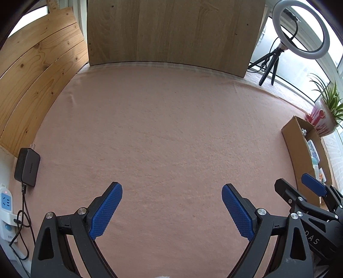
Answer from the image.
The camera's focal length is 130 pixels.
Distance of the point at (220, 157) from the lens? A rough figure will do.
approx. 22cm

From the camera, how far is the point at (219, 218)? A rough figure will do.
approx. 17cm

Is the point at (150, 160) nearer the camera than the point at (198, 75) is? Return a boolean.
true

Give me the depth of the point at (61, 119). A rough figure will do.
approx. 22cm

Please report the distance between the lens and the point at (205, 190). A rough figure will do.
approx. 19cm

